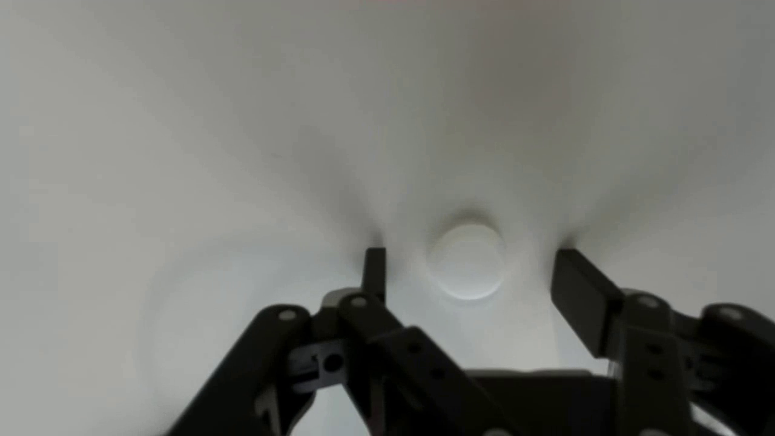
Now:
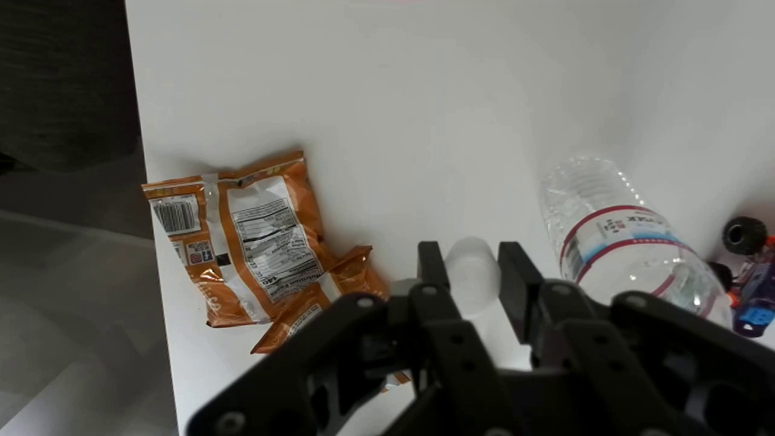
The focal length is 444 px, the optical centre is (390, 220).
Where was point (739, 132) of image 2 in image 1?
out of view
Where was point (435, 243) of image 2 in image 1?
on the gripper
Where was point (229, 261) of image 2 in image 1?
out of view
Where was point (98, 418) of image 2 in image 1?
out of view
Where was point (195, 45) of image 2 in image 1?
out of view
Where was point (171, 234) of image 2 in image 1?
out of view
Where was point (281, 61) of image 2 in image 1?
[129, 294]
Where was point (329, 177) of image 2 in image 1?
out of view
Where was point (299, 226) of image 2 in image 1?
out of view
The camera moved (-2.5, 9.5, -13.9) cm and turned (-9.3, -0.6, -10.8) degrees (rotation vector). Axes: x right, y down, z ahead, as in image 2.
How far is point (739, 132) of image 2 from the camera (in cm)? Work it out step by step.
In image 1: out of view, so can't triangulate
Depth by eye ~ 29.6 cm
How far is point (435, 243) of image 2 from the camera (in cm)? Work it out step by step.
In image 1: it moves with the camera, so can't triangulate
Depth by eye ~ 16.5 cm
